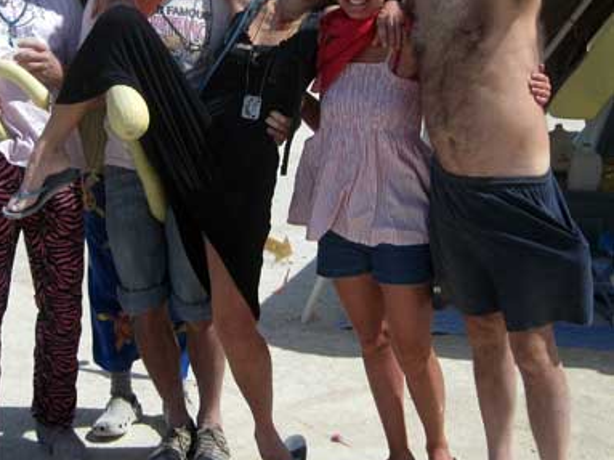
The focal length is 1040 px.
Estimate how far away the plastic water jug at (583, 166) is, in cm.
585.9
